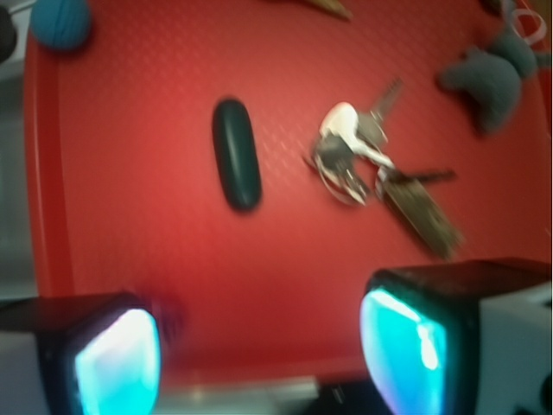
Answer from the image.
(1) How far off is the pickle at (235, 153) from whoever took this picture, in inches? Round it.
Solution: roughly 7 in
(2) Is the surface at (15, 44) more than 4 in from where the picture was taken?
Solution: yes
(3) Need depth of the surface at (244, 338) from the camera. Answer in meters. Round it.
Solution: roughly 0.20 m
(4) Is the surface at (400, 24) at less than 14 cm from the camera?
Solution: no
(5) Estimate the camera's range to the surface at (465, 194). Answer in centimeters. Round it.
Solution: roughly 19 cm
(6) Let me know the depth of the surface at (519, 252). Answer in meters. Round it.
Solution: roughly 0.20 m
